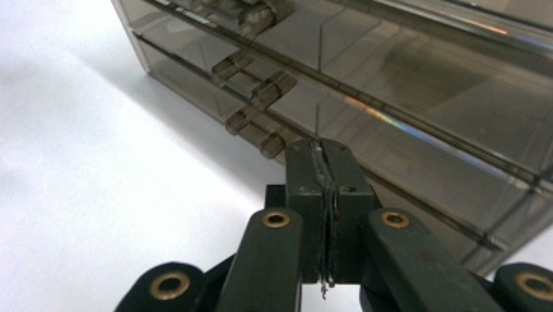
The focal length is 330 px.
1. how far away is the bottom handle @ (270,143) from the camera in this shot
Round it. Spell it out.
Six inches
2. How far into the scene is the surface at (73,283), counting from the camera? Round it. Spell it out.
Six inches
3. What's the camera depth reading for the surface at (118,40)? Round it. Spell it out.
Eleven inches
4. Quick one: the surface at (94,267) nearer the lens than the surface at (267,55)? (Y/N)
N
